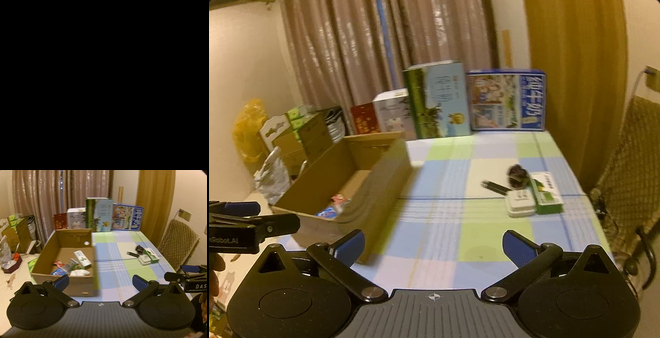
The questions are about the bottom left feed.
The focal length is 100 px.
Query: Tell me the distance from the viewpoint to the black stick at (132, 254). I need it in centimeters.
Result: about 56.3 cm
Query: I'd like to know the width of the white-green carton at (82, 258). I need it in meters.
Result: about 0.045 m
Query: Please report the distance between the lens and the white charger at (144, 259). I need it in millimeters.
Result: about 502 mm
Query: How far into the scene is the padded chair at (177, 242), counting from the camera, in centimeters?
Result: about 77.0 cm
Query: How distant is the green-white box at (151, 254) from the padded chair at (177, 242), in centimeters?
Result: about 55.2 cm
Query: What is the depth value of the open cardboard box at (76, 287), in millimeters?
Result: about 294 mm
